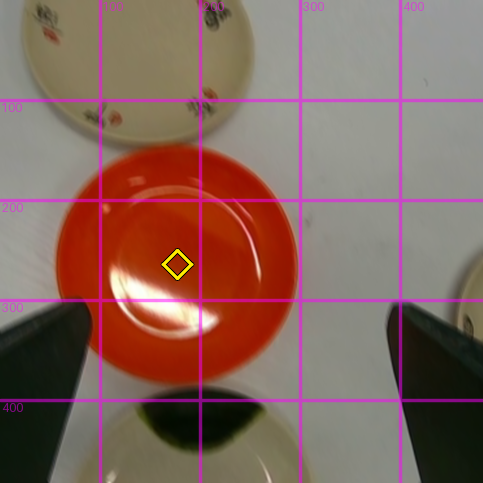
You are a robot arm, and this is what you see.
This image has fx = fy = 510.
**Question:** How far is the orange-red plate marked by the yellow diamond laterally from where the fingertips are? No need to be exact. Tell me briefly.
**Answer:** 5 cm left, roughly.

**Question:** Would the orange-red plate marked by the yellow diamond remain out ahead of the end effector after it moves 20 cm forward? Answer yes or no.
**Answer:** No

